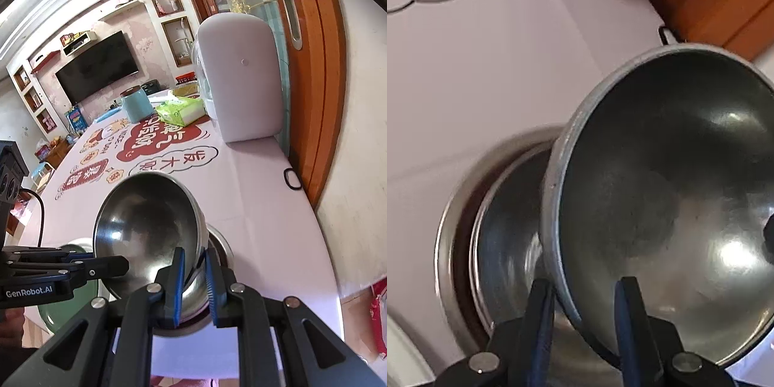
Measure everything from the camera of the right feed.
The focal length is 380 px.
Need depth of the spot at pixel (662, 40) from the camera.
~34.7 cm
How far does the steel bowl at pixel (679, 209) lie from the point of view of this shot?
~15.4 cm
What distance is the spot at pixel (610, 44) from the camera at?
~31.8 cm
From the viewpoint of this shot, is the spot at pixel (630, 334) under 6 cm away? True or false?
false
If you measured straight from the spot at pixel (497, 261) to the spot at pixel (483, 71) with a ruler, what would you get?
~15.7 cm
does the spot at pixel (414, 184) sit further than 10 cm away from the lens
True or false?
true
